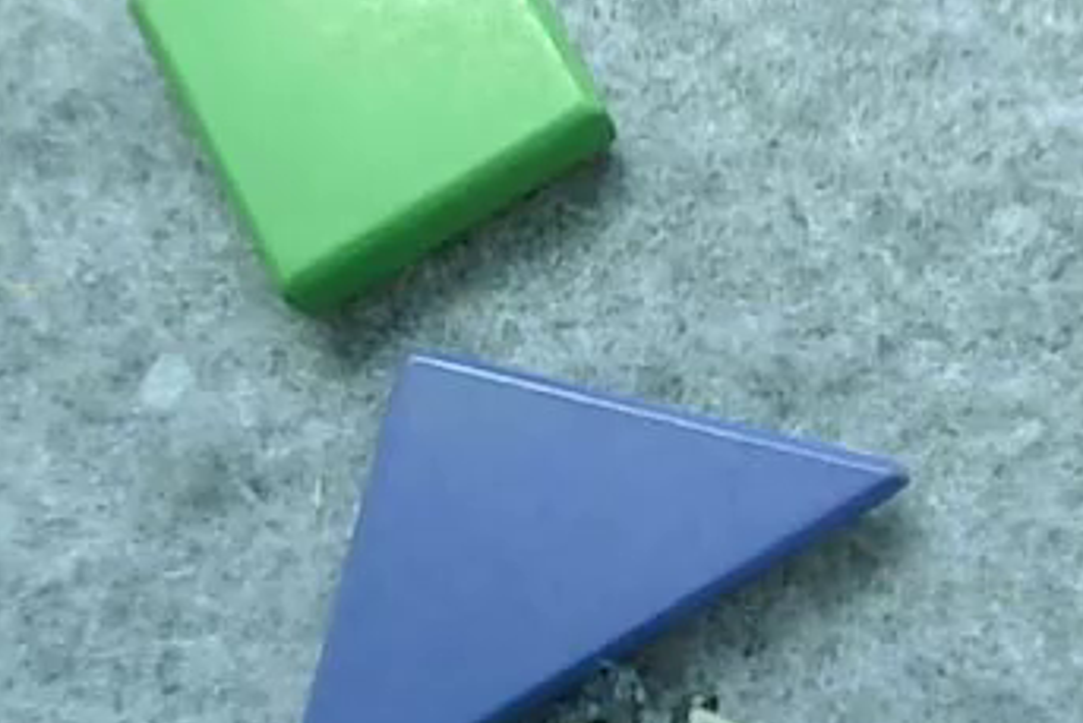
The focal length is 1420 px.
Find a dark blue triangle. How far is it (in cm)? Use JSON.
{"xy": [547, 566], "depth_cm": 12.7}
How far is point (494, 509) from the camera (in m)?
0.128
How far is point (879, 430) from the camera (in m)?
0.135
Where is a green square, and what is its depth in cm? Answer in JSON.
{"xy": [377, 61], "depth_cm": 13.4}
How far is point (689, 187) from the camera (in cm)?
13.9
